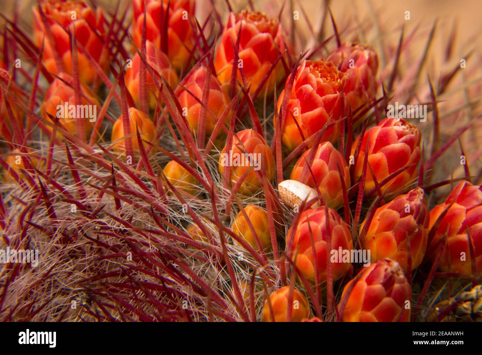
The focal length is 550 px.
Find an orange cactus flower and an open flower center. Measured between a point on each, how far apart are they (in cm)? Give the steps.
Orange cactus flower: pixel (312, 103), depth ≈ 16.1 cm
Open flower center: pixel (259, 21), depth ≈ 17.5 cm
Gap across the image ≈ 3.2 cm
Depth gap = 17.5 - 16.1 = 1.4 cm
Straight-line distance = sqrt(gap across the image^2 + depth gap^2) = sqrt(3.2^2 + 1.4^2) = 3.5 cm
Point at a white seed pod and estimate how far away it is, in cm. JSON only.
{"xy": [296, 193], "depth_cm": 14.9}
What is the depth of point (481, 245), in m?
0.153
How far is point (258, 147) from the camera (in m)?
0.155
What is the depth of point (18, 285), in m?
0.155
